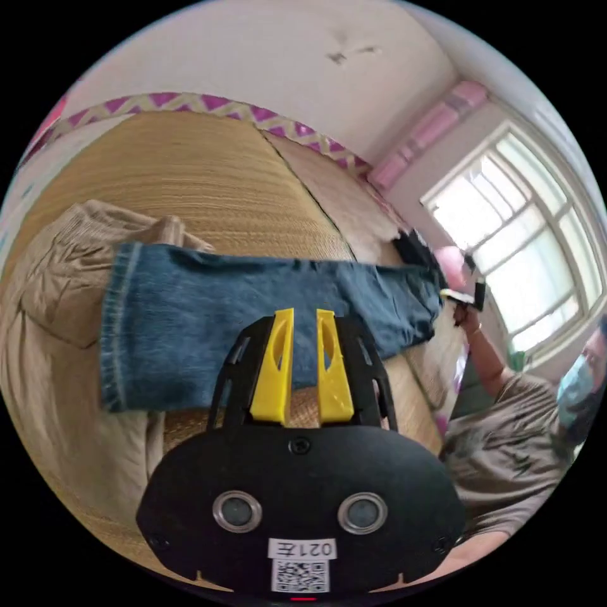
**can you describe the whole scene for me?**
a black gripper with yellow fingers is over some blue denim and a beige garment, which are lying on a straw-coloured woven surface. on the right, a person in a face mask and a greyish-brown top is reaching out near a bright window. the walls are pale, with a purple and white patterned border along one side.

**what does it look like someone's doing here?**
it looks like clothes are being handled, maybe folded, with hand-held grippers.

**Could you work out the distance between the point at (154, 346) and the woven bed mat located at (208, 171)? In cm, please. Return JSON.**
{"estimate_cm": 61.4}

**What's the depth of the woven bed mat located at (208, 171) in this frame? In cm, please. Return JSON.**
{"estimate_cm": 44.7}

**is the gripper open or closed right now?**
the yellow fingers are open, with a gap between them.

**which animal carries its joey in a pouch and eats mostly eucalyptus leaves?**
the koala

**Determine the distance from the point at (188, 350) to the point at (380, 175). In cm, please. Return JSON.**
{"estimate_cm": 282.8}

